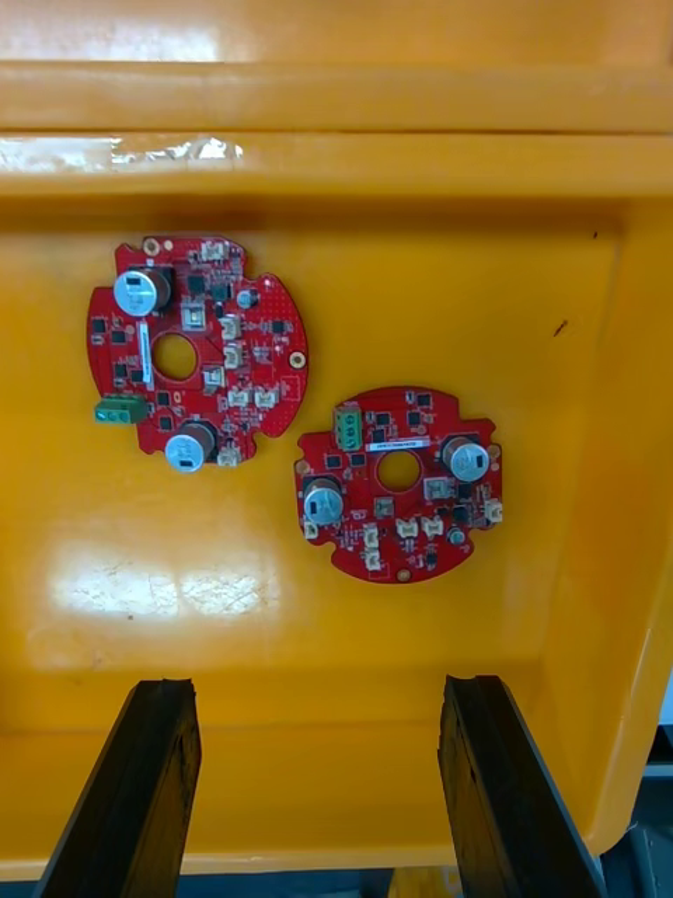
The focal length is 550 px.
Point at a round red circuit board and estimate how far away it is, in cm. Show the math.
Pixel: (340, 487)
Opposite edges: (296, 485), (501, 485)
Apparent size = 501 − 296 = 205 px
True size ≈ 9.1 cm
Depth = focal length × true size ÷ apparent size = 550 × 9.1 ÷ 205 = 24.4 cm
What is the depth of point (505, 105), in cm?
14.2
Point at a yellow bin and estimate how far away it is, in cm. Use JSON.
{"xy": [518, 222], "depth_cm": 21.3}
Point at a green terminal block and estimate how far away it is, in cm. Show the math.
Pixel: (111, 410)
Opposite edges: (96, 410), (147, 410)
Apparent size = 147 − 96 = 51 px
True size ≈ 2.0 cm
Depth = focal length × true size ÷ apparent size = 550 × 2.0 ÷ 51 = 21.6 cm
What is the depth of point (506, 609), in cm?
28.1
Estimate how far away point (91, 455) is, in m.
0.242
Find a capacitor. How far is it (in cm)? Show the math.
Pixel: (189, 446)
Opposite edges: (172, 465), (210, 428)
Apparent size = √((210 − 172)² + (465 − 428)²) = 53 px
True size ≈ 2.2 cm
Depth = focal length × true size ÷ apparent size = 550 × 2.2 ÷ 53 = 22.8 cm
